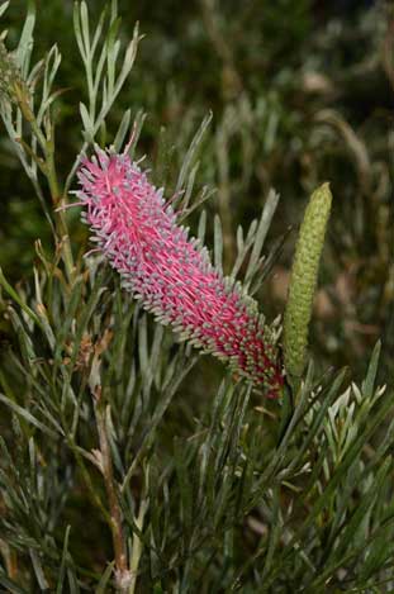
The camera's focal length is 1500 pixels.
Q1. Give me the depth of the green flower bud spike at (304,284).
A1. 45 centimeters

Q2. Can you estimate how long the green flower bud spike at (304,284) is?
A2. 6 centimeters

